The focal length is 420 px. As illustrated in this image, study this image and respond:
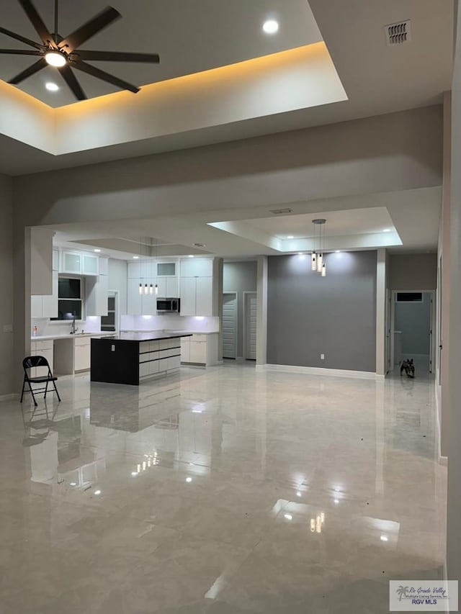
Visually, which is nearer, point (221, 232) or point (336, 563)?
point (336, 563)

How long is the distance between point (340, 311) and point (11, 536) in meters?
8.34

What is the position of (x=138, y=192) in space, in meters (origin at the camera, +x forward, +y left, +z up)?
(5.73, 1.26, 1.57)

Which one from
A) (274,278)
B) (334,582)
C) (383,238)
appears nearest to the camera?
(334,582)

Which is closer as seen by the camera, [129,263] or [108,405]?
[108,405]

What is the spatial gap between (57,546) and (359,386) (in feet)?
22.4

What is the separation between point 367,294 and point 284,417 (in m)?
4.87

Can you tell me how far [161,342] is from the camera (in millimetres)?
8914

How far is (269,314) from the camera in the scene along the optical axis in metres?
10.7

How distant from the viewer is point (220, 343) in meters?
11.3

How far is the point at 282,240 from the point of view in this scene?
10.0 meters

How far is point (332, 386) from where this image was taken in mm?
8320

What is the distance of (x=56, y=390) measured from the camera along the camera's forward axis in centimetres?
661

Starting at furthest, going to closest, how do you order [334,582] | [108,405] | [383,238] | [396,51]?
[383,238] > [108,405] > [396,51] > [334,582]

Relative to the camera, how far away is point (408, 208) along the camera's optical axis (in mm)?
5121

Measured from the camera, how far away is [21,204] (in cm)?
668

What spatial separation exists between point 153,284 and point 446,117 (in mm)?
8810

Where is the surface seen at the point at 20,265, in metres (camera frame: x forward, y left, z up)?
(6.71, 3.37, 0.66)

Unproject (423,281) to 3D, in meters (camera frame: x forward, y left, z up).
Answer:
(9.99, -4.61, 0.62)

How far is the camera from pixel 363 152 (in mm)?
4465

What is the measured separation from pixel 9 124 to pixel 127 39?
2.10 m

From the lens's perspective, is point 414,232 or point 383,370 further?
point 383,370

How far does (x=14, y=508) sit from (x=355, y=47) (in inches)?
170
